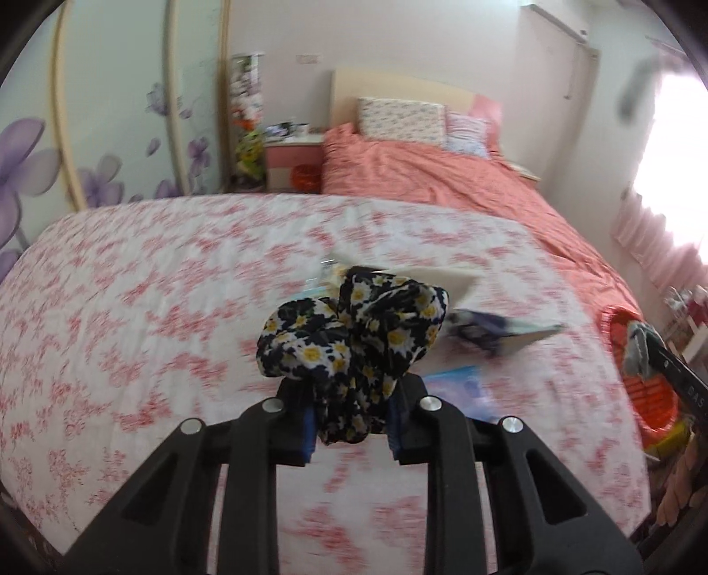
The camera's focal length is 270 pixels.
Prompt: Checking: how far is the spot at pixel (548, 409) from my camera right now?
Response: Around 0.20 meters.

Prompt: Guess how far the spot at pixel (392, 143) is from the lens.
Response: Around 1.71 meters.

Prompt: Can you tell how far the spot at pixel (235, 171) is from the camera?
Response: Around 2.01 meters.

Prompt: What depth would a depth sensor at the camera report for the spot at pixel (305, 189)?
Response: Around 1.72 meters.

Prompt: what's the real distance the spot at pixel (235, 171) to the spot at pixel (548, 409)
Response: Around 2.45 meters.

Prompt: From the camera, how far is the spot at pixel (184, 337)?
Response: Around 0.22 meters.

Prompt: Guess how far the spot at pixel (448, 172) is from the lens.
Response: Around 1.46 meters.

